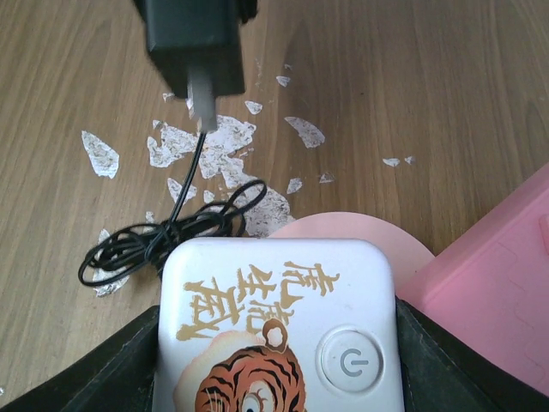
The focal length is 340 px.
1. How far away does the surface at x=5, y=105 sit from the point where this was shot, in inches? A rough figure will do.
Looks like 8 in.
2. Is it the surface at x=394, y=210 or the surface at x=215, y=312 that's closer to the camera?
I'd say the surface at x=215, y=312.
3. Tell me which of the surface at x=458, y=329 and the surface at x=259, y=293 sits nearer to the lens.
It's the surface at x=259, y=293.
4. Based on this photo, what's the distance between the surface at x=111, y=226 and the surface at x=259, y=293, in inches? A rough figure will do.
~5 in
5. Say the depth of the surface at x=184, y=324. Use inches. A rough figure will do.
Looks like 3 in.
